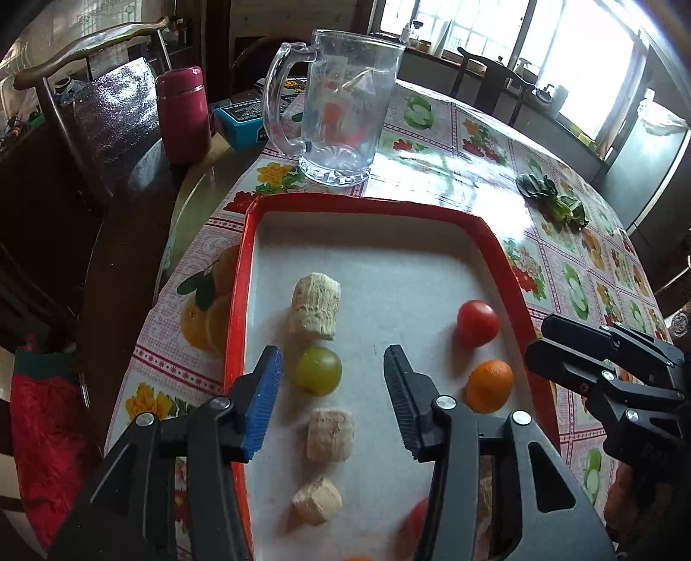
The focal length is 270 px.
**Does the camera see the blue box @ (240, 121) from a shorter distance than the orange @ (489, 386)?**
no

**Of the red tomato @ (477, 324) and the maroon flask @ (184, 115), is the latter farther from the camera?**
yes

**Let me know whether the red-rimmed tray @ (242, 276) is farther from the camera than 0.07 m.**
yes

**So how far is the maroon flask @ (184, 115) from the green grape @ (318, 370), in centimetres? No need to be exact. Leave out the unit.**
33

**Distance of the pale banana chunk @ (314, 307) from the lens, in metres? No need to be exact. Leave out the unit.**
0.15

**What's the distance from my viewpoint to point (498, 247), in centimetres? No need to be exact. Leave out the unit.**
20

